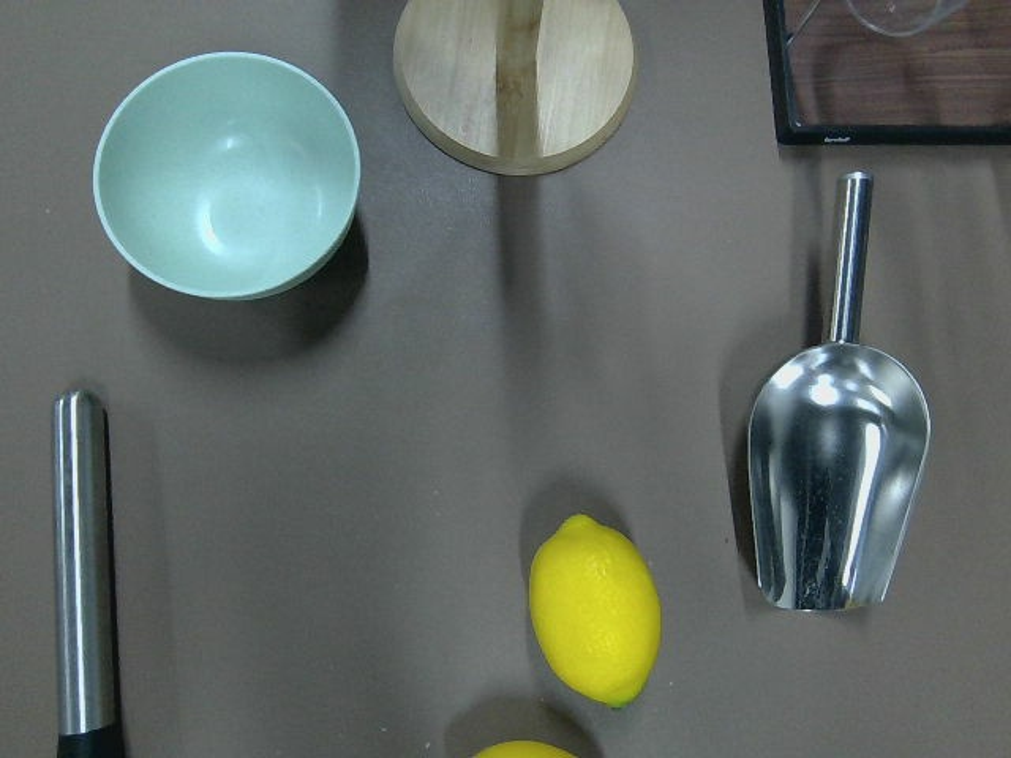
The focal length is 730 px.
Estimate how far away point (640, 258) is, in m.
0.438
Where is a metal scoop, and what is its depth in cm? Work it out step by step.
Location: (841, 419)
Opposite edges: (839, 180), (839, 608)
Apparent span = 608 − 180 = 428 px
Actual span ≈ 23.3 cm
Depth = focal length × actual span / apparent span = 730 × 23.3 / 428 = 39.7 cm
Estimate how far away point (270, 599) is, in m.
0.393
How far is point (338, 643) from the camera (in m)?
0.391
